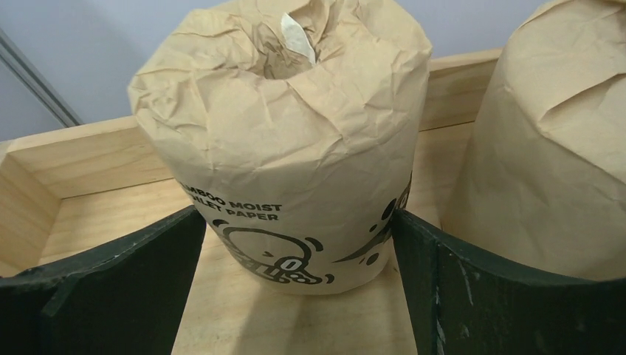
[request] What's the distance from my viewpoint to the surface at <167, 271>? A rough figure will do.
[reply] about 11 cm
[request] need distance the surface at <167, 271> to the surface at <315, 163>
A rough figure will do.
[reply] about 7 cm
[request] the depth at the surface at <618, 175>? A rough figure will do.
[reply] about 8 cm
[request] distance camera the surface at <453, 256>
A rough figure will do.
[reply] about 9 cm
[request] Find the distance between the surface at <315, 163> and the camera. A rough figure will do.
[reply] about 8 cm
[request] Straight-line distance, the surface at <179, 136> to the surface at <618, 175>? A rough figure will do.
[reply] about 11 cm
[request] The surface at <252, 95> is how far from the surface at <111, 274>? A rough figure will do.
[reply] about 6 cm
